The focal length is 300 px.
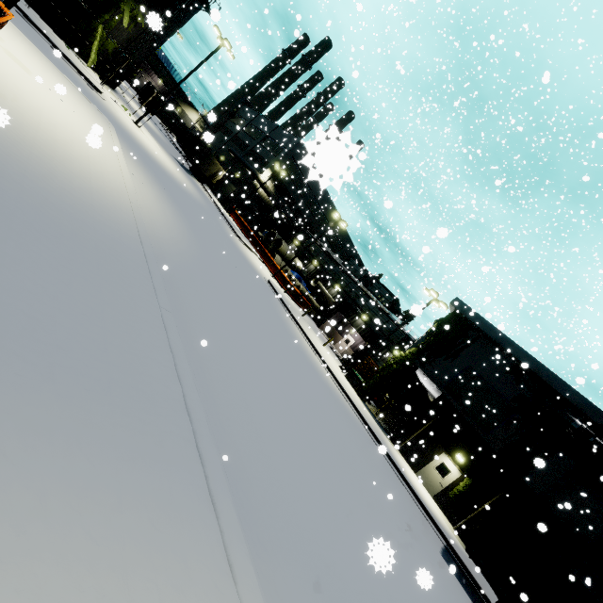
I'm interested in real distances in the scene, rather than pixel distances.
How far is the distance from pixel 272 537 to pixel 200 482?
5.85ft

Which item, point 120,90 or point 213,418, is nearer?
point 213,418

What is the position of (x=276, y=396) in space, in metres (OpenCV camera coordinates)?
(-0.75, 2.83, 9.00)

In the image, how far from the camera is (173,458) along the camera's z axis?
3674 millimetres

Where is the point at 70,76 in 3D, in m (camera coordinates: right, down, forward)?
(-12.61, -12.25, 16.44)

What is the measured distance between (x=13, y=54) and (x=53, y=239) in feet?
33.1

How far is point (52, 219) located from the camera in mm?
5039

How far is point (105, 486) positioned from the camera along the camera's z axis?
2754mm

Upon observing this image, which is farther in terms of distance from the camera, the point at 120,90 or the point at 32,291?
the point at 120,90

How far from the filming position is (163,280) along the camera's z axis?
25.2 feet

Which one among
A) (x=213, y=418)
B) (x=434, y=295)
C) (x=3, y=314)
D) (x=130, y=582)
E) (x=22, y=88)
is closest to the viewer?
(x=130, y=582)

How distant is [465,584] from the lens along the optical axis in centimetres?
1241

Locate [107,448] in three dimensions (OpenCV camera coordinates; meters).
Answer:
(-1.95, 1.49, 3.04)

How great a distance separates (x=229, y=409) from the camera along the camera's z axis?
20.2ft

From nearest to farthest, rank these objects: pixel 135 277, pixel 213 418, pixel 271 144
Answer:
pixel 213 418 < pixel 135 277 < pixel 271 144

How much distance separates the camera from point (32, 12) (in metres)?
19.1

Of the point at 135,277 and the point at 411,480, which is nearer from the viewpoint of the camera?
the point at 135,277

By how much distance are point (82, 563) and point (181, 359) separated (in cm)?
325

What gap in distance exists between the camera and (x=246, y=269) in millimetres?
21797

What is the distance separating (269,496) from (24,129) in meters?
9.06

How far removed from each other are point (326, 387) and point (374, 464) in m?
4.35

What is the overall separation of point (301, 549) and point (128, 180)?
38.6 feet

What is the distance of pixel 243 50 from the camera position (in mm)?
9828
